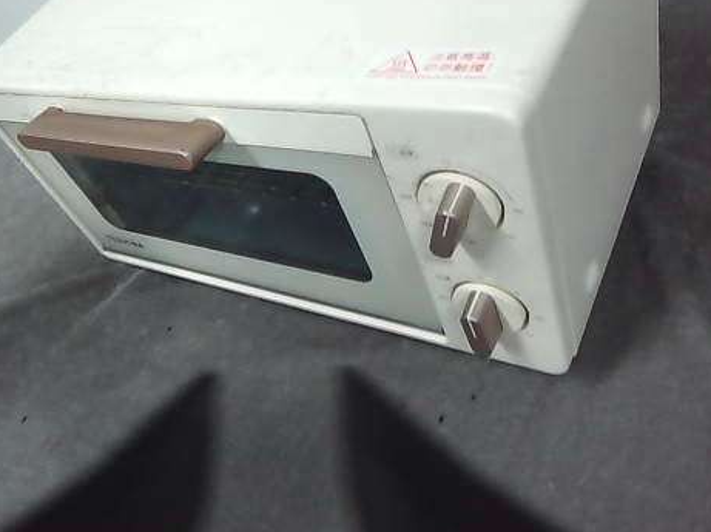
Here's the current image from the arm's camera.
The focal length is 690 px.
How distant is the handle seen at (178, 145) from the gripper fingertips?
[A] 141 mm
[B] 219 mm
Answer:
B
